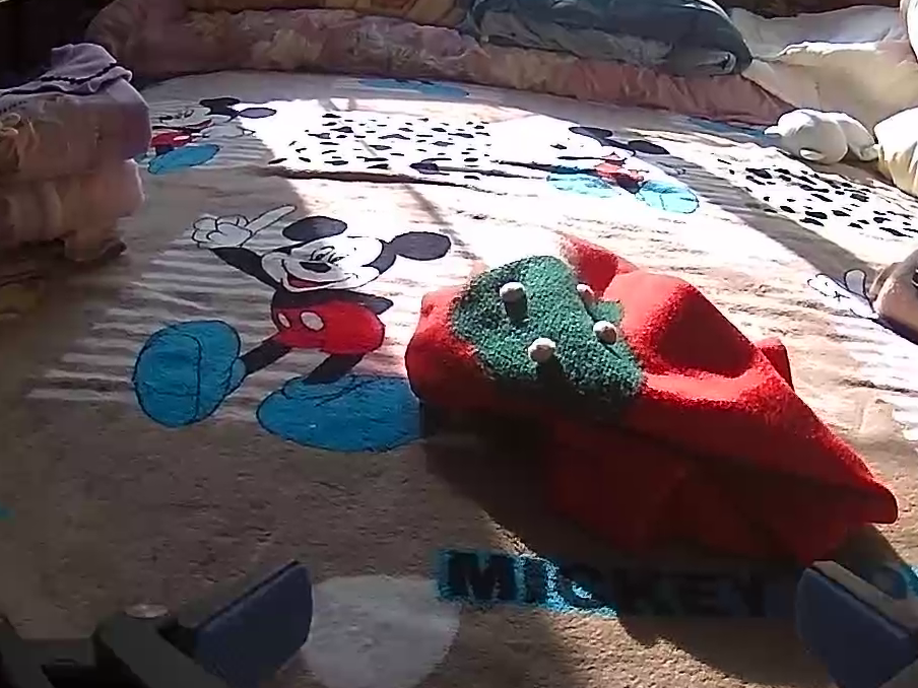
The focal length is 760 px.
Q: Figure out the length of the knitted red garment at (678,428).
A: Roughly 10.0 inches
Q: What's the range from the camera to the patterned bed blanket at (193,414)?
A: Roughly 16.0 inches
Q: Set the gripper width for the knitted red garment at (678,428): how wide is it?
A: Roughly 5.3 inches
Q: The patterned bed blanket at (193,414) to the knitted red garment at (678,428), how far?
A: Roughly 10.8 inches
